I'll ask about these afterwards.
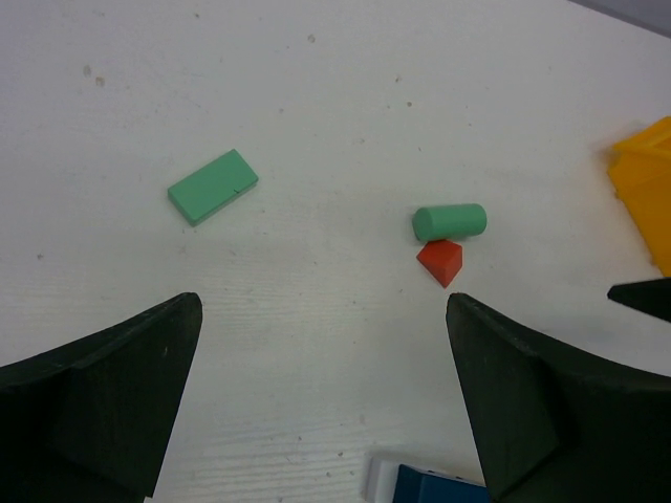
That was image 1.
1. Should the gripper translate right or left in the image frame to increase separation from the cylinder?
left
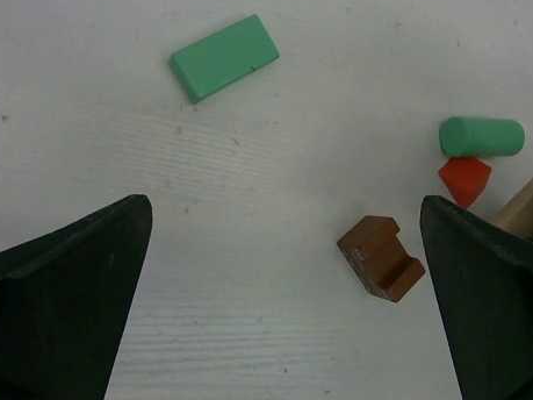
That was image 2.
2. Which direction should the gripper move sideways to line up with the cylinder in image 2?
right
